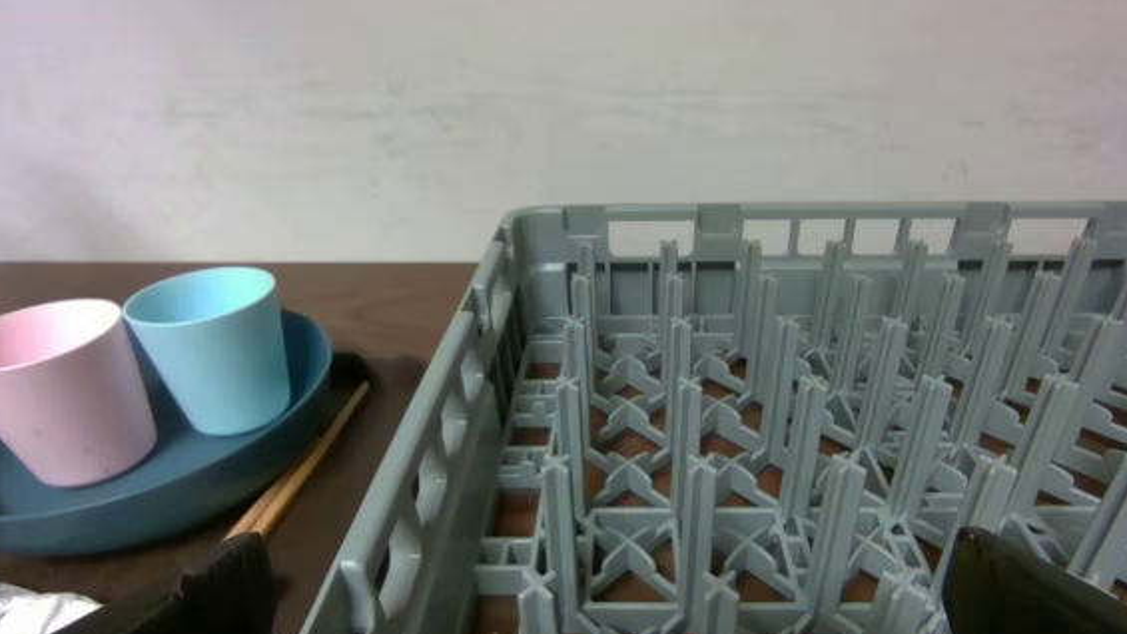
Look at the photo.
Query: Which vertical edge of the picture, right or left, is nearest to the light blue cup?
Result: left
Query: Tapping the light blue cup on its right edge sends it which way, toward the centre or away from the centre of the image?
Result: away from the centre
